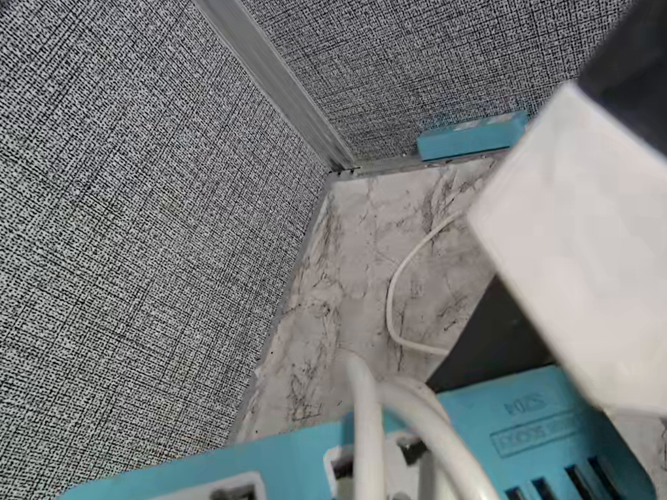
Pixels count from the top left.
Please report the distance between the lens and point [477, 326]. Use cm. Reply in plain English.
Its depth is about 12.9 cm.

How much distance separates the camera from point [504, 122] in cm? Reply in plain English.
Estimated at 58.7 cm.

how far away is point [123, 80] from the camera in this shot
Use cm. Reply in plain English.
54.5 cm from the camera.

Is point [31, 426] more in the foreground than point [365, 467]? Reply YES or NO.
NO

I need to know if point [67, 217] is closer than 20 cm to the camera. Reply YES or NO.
NO

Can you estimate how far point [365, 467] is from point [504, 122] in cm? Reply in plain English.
58.2 cm or so.

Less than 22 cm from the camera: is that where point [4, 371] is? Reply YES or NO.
NO

